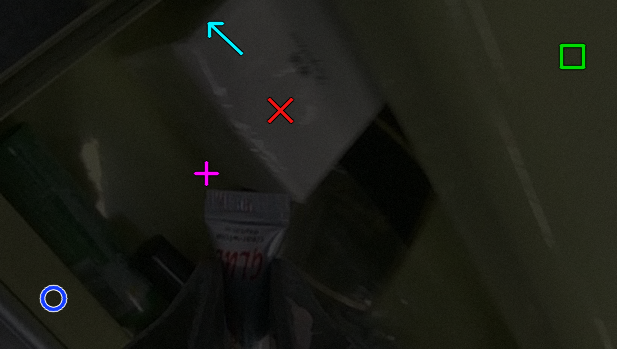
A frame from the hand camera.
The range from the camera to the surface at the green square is 16.3 cm.
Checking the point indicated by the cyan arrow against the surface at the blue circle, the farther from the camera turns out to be the point indicated by the cyan arrow.
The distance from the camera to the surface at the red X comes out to 18.0 cm.
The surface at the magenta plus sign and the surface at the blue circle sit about 8.8 cm from each other.
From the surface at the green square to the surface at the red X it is 7.4 cm.
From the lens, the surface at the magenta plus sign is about 22.0 cm away.
